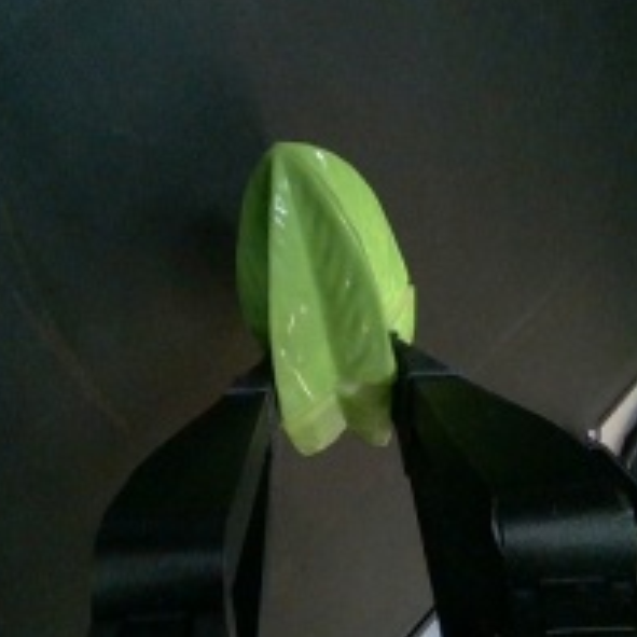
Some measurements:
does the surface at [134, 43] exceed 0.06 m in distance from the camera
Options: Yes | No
Yes
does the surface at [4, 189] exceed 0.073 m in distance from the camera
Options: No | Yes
Yes
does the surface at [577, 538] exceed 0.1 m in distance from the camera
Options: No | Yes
No
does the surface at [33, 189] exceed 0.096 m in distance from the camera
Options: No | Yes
Yes
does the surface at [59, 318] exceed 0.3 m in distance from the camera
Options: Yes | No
No
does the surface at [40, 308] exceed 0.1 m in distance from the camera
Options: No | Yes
Yes
